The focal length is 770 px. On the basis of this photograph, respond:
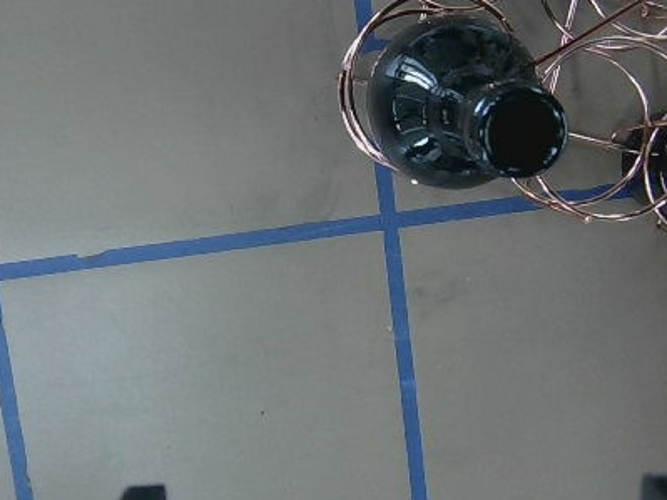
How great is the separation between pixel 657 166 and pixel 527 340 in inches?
5.37

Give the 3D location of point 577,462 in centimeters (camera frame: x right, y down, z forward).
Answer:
(15.8, 13.7, 50.5)

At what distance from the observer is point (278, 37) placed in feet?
1.49

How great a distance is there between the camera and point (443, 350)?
0.49m

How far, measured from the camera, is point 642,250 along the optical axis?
48.4 cm

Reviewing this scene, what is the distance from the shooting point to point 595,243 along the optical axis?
1.583 ft

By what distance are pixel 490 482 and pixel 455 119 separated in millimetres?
310

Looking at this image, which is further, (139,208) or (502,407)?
(502,407)

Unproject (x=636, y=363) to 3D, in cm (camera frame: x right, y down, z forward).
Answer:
(19.4, 7.3, 49.6)

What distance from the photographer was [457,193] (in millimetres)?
473

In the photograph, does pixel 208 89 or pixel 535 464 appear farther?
pixel 535 464

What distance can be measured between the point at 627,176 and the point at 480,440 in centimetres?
19.0

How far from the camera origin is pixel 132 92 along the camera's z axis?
17.93 inches

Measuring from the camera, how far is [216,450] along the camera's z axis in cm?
49.3

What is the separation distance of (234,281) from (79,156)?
0.390 feet

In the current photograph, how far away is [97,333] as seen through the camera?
478 mm

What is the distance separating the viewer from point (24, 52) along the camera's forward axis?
0.45 m

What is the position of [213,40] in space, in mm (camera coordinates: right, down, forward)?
(-71, -124, 453)

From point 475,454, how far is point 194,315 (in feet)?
0.65

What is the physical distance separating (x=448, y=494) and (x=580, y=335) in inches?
5.21

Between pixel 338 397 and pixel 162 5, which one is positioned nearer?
pixel 162 5
